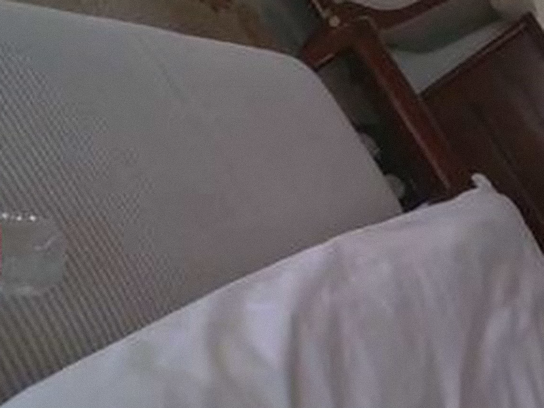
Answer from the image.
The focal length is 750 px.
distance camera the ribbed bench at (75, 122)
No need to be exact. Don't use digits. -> Eighty-five centimetres
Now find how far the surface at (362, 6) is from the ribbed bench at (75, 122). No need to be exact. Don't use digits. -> Two hundred twenty-four centimetres
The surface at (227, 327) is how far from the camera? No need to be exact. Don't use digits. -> Fifty-eight centimetres
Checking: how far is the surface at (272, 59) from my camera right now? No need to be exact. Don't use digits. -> One hundred fifty-one centimetres
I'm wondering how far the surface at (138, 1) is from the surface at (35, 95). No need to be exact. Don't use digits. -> One hundred fifty-two centimetres
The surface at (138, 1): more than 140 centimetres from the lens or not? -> Yes
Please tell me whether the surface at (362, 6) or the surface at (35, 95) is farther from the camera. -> The surface at (362, 6)
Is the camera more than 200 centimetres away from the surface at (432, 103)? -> Yes
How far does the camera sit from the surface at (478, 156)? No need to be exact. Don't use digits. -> Three hundred nine centimetres
